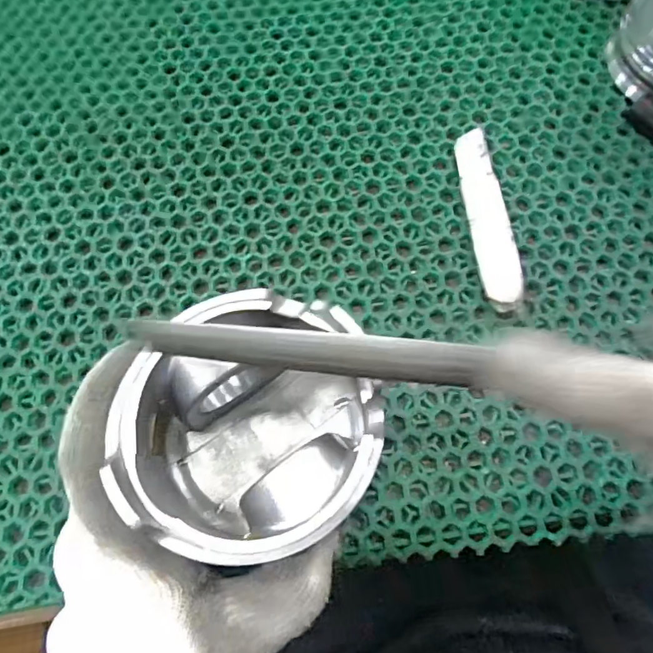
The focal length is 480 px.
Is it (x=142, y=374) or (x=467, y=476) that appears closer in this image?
(x=142, y=374)

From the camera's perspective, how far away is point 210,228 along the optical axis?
0.892ft

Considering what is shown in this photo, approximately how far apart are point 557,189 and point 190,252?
211 millimetres

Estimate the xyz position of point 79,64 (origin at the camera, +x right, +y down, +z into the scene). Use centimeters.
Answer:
(-15.9, -16.9, 31.1)

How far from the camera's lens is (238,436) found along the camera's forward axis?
0.214 metres

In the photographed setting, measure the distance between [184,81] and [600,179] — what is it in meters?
0.259

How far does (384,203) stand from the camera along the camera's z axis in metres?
0.275

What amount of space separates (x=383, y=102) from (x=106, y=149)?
170 millimetres

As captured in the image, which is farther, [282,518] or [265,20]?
[265,20]

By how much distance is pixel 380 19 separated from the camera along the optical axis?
31.8 cm

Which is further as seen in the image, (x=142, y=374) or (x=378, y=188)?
(x=378, y=188)

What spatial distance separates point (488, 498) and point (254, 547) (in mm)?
124

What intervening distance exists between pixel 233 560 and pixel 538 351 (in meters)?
0.112

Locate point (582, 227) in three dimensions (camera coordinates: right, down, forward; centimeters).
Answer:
(14.3, -5.6, 26.8)

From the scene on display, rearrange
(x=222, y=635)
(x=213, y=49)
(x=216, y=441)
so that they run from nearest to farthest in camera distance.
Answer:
(x=222, y=635)
(x=216, y=441)
(x=213, y=49)

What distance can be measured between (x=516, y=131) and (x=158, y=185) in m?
0.215

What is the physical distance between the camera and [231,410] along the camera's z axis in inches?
8.55

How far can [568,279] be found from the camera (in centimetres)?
25.9

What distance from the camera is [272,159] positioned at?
286 mm

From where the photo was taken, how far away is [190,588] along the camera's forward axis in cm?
16.1

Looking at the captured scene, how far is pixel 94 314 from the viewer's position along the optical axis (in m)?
0.259

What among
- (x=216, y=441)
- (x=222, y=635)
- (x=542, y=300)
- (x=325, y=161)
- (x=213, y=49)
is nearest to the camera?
(x=222, y=635)

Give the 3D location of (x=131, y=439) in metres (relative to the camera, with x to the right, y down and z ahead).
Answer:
(-0.066, 0.039, 0.164)
